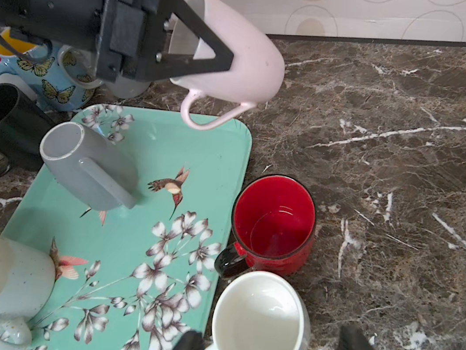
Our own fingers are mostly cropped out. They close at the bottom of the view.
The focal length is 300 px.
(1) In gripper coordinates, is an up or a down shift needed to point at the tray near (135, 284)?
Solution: In the gripper frame, the vertical direction toward the tray near (135, 284) is down.
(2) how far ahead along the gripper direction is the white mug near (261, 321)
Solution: The white mug near (261, 321) is 12.1cm ahead.
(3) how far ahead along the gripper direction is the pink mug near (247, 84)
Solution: The pink mug near (247, 84) is 23.0cm ahead.
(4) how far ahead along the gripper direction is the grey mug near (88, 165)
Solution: The grey mug near (88, 165) is 24.9cm ahead.
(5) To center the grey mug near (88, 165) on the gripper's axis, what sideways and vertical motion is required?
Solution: It's 21.5cm left and 5.6cm down in the gripper's frame.
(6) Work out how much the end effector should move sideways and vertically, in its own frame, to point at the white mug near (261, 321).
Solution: Move 0.9cm left and 14.1cm down.
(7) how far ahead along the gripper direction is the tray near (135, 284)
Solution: The tray near (135, 284) is 20.5cm ahead.
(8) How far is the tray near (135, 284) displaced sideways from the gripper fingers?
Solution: 16.7cm left, roughly.
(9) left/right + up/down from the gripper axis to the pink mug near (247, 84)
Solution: It's 2.5cm left and 3.4cm up.
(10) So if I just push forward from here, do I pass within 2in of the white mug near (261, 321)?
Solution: No.
